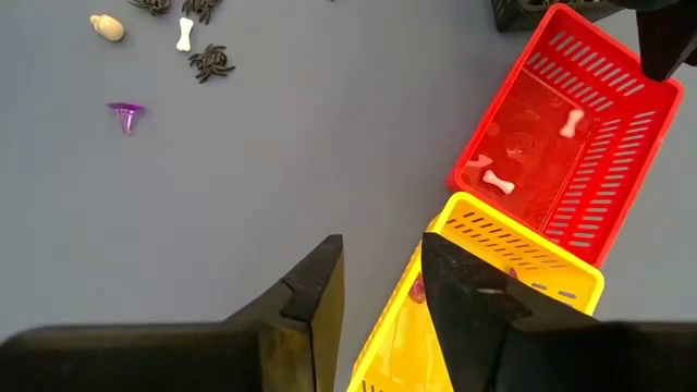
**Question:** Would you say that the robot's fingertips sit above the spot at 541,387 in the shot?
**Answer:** yes

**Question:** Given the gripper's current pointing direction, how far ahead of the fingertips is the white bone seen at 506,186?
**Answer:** around 16.5 cm

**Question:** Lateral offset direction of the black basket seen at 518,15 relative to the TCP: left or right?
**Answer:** right

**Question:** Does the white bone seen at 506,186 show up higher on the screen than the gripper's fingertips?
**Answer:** yes

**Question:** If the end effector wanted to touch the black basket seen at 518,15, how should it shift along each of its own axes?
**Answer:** right by 11.6 cm, up by 8.8 cm and forward by 19.4 cm

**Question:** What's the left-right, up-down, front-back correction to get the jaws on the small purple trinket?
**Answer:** left by 17.0 cm, up by 2.3 cm and forward by 16.2 cm

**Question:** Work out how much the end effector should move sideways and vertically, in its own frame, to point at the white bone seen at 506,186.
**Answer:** right by 11.3 cm and down by 3.5 cm

